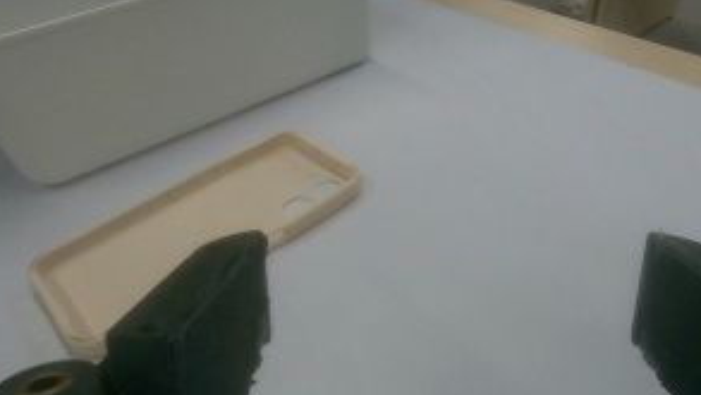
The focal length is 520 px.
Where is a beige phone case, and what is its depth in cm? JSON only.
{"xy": [271, 192], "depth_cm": 30.9}
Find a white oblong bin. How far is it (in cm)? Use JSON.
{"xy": [99, 56], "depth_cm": 29.8}
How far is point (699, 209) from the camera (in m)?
0.28
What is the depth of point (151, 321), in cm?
6.5
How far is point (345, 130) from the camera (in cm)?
35.5
